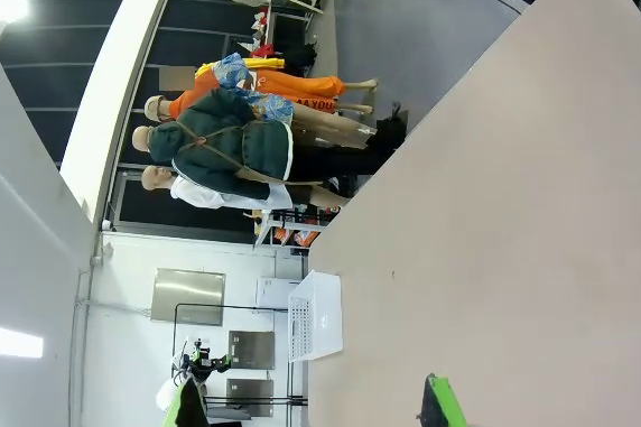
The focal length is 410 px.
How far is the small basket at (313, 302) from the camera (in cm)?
116.8
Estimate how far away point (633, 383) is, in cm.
26.2
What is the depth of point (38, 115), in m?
3.636
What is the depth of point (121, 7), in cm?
424.5
